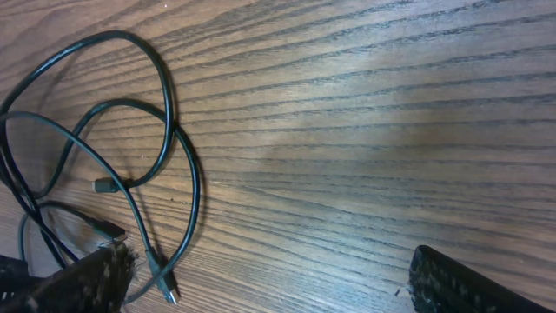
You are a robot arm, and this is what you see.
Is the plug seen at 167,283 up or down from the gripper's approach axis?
down

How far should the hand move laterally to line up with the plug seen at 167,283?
3.4 in left

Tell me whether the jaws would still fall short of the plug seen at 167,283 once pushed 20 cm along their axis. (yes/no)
no

